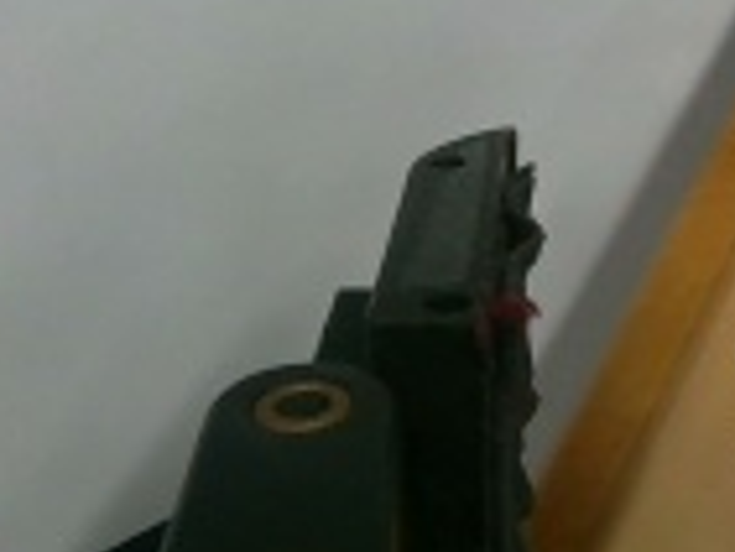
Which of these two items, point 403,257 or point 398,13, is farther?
point 398,13

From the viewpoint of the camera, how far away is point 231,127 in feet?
0.57

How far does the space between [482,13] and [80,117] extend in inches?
2.52

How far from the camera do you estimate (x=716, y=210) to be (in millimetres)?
145

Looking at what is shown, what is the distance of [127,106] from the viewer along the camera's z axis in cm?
17.6

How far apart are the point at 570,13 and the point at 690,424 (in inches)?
3.07

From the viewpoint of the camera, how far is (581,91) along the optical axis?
0.574 feet

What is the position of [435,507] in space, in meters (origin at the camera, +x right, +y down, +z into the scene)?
(0.005, 0.016, 0.081)

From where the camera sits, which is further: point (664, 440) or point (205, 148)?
point (205, 148)

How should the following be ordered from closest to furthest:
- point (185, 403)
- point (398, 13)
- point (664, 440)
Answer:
1. point (664, 440)
2. point (185, 403)
3. point (398, 13)

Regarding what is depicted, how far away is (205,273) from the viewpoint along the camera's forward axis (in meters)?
0.16

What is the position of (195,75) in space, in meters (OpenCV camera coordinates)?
(-0.026, -0.031, 0.178)

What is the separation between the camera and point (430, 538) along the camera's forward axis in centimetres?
8.2

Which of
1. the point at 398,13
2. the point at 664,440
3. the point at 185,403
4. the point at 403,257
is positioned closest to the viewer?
the point at 403,257

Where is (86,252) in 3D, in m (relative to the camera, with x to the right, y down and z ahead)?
(-0.038, -0.004, 0.166)

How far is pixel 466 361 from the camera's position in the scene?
0.255 ft

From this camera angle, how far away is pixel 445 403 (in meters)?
0.08

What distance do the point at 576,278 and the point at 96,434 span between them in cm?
6.8

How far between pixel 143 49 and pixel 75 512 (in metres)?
0.07

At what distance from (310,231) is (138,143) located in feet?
0.10

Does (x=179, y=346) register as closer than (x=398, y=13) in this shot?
Yes

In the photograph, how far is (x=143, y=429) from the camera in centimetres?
15.5

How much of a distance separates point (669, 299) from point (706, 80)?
52mm
